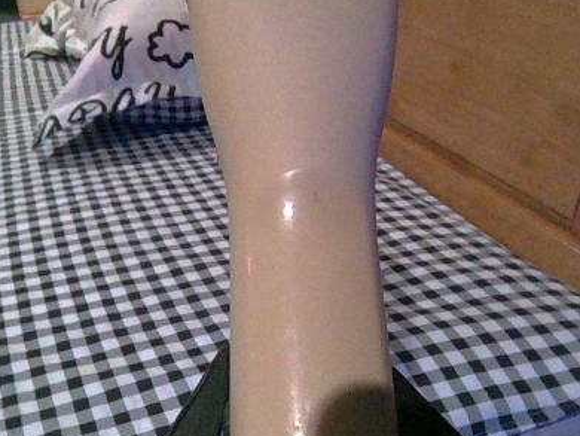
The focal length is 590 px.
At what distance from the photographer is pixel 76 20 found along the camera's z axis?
3.369ft

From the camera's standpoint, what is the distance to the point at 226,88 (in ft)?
0.31

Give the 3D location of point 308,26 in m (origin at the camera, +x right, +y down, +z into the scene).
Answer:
(0.003, -0.030, 0.093)

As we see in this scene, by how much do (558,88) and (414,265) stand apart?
0.18m

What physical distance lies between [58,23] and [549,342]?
1001 millimetres

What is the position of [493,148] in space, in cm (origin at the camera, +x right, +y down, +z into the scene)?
(18.8, -6.5, 56.6)

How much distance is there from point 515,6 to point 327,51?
48.4cm

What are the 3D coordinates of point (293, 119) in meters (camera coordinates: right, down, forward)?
(0.000, -0.015, 0.090)

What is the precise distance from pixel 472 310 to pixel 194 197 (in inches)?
12.17

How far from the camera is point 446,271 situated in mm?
507

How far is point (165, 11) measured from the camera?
0.75m

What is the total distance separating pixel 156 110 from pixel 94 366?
443 mm

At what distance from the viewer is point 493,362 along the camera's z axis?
0.41m

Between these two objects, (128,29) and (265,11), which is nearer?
(265,11)

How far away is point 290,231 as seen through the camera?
8.3 cm

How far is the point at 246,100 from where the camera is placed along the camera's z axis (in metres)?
0.09

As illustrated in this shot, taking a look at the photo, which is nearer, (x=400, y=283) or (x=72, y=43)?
(x=400, y=283)

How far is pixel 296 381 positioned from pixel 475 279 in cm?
44.8

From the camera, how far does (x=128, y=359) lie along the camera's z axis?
0.41m

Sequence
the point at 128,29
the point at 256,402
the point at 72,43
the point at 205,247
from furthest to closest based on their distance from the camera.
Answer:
the point at 72,43 → the point at 128,29 → the point at 205,247 → the point at 256,402

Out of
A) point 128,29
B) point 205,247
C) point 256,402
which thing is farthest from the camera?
point 128,29

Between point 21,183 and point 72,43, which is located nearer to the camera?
point 21,183

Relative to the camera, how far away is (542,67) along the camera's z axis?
1.637 ft
